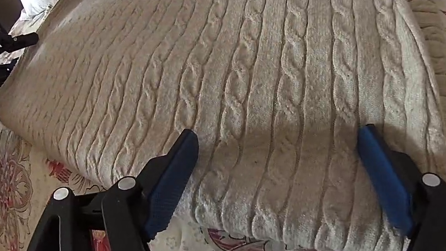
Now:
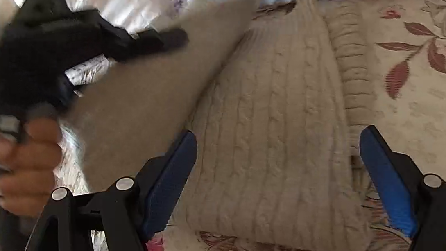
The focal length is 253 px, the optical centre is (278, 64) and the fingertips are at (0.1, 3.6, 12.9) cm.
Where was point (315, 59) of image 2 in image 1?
[389, 7]
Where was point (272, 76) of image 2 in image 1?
[332, 19]
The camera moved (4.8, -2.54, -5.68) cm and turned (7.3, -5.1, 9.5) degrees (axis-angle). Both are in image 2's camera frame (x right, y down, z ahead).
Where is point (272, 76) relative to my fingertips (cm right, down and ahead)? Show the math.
In image 1: (332, 19)
Lens distortion: small
Corrected for the turn = (332, 19) rotated by (-7.3, 5.1, -9.5) degrees = (349, 41)
Disparity in x = 349 - 272 = 77 px
Pixels from centre = 349 - 278 = 71 px
Depth = (focal length * move right - pixels from centre * move ahead) / disparity = (253 * 4.8 - 71 * (-5.68)) / 77 = (1214.4 - (-403.28)) / 77 = 1617.68 / 77 = 21.0 cm
Right of the camera = (x - centre x) * depth / focal length = (272 - 278) * 21.0 / 253 = -0.5 cm
Down from the camera = (y - centre y) * depth / focal length = (76 - 64) * 21.0 / 253 = 1.0 cm
Offset = (right, down, depth) - fingertips = (-0.5, 1.0, 21.0) - (0.1, 3.6, 12.9) = (-0.6, -2.6, 8.1) cm
Between the fingers? no
